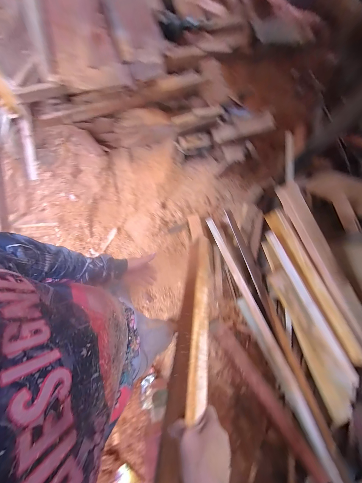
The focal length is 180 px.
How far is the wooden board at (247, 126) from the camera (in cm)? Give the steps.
Edges: (212, 135), (274, 119)
Physical span ≈ 38.6 cm
Span in the image = sqrt((274 - 212)^2 + (135 - 119)^2) = 64 px
Depth = focal length * physical span / span in the image = 180 * 38.6 / 64 = 108.6 cm
